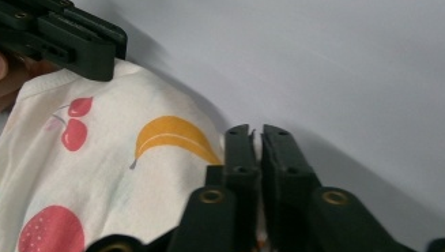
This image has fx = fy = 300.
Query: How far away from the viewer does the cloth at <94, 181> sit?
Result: 12.1 centimeters, roughly.
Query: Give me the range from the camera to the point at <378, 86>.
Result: It's roughly 11.1 centimeters from the lens.
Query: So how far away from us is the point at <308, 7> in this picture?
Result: Looks like 14.4 centimeters.
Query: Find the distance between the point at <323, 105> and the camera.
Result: It's about 11.8 centimeters away.
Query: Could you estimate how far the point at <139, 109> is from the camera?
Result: 12.7 centimeters, roughly.
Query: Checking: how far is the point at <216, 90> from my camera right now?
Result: 14.7 centimeters from the camera.
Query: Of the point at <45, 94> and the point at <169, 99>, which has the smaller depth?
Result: It's the point at <169, 99>.
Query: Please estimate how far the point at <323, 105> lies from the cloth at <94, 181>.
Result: Best guess: 9.7 centimeters.
